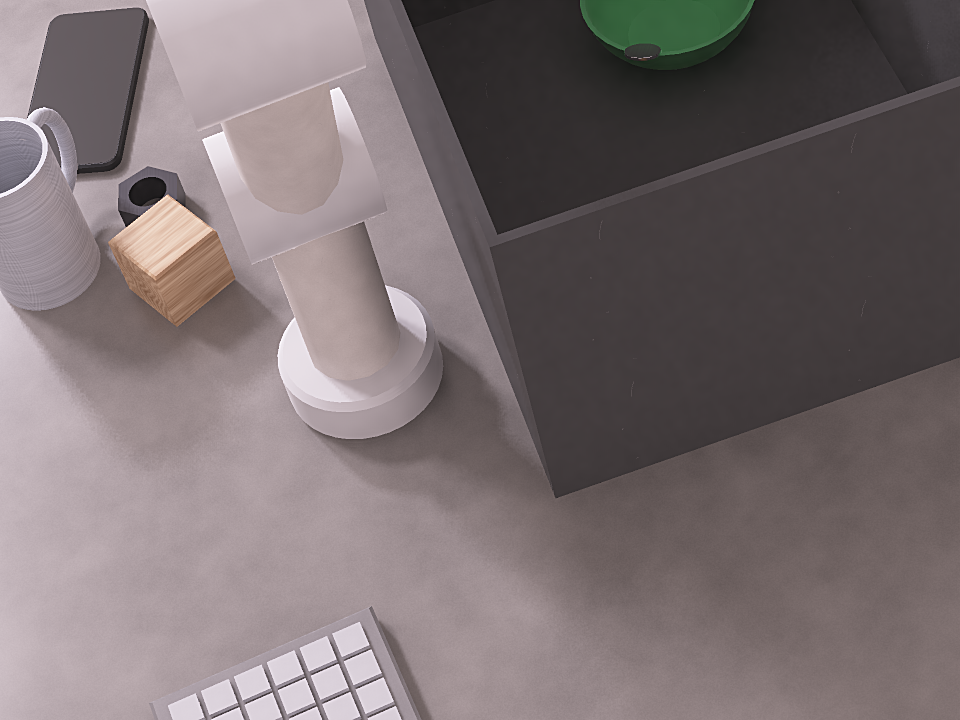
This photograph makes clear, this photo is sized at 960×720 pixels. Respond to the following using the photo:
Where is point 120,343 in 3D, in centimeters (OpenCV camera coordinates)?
(-22.1, -1.0, 137.7)

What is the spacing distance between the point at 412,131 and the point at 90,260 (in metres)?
0.22

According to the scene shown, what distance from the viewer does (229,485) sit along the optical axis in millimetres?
1297

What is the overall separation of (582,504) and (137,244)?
12.74 inches

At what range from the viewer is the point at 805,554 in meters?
1.20

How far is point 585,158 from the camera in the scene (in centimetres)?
139.9

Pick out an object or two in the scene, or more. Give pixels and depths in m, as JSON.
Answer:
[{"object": "mug", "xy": [41, 216], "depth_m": 1.348}, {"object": "phone", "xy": [92, 81], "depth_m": 1.510}]

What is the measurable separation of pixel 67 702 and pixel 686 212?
436 mm

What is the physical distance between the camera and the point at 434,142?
123.3cm

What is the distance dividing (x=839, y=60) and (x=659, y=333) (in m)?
0.33

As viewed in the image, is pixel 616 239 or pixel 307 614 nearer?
pixel 616 239

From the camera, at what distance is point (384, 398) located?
127.4cm

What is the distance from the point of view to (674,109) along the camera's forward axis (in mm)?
1411

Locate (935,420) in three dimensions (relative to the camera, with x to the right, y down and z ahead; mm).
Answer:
(252, 33, 1240)

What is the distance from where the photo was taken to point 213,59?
0.92m

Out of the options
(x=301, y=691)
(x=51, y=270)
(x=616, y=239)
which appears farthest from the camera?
(x=51, y=270)

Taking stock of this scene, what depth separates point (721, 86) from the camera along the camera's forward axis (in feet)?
4.64

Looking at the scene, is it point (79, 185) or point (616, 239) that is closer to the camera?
point (616, 239)
